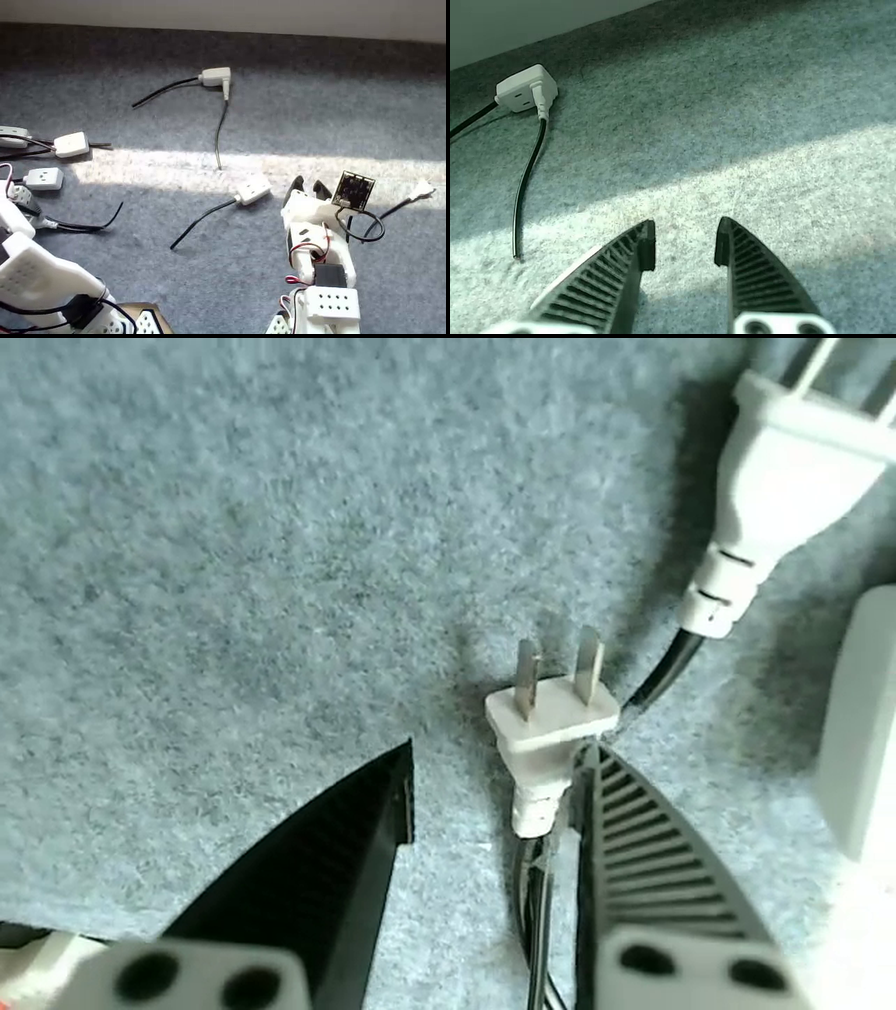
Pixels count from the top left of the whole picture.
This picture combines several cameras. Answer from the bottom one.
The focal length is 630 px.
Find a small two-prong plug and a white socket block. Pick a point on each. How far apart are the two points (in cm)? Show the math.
Small two-prong plug: at (552, 720), depth ≈ 11.8 cm
White socket block: at (857, 718), depth ≈ 11.1 cm
Difference across the image ≈ 5.2 cm
Depth difference = 11.8 - 11.1 = 0.7 cm
Total distance = sqrt(difference across the image^2 + depth difference^2) = sqrt(5.2^2 + 0.7^2) = 5.2 cm
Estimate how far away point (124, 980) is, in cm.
7.1
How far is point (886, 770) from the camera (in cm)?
10.4
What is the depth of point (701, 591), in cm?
10.6
